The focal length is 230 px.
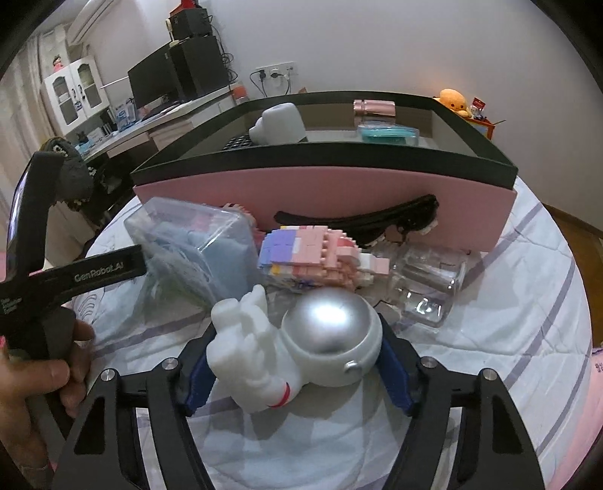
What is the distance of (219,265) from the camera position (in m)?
0.099

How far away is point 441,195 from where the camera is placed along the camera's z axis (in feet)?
0.332

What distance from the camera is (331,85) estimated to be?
3.352ft

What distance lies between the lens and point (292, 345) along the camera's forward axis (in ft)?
0.269

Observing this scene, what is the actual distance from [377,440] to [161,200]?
177mm

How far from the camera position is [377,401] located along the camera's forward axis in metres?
0.089

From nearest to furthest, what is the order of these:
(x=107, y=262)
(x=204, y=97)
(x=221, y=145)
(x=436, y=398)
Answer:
(x=436, y=398), (x=107, y=262), (x=221, y=145), (x=204, y=97)

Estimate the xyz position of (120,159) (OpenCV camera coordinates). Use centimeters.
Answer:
(-137.2, -76.7, 128.8)

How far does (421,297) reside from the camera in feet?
0.386

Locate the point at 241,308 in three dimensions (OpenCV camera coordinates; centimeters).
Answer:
(-2.1, 1.9, 8.6)

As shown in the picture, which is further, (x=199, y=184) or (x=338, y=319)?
(x=199, y=184)

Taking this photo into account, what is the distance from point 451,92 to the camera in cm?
69.8

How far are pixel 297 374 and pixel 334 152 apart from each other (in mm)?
101

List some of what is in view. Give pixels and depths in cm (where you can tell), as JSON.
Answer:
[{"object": "clear jar", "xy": [430, 283]}, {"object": "black hair clip", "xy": [377, 222], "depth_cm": 11.6}, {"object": "pink block model", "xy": [320, 256], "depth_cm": 9.5}, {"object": "clear plastic tub", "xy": [196, 241]}]

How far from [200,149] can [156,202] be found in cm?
14.4

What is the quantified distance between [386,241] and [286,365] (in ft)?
0.287

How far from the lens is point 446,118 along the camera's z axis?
0.178 metres
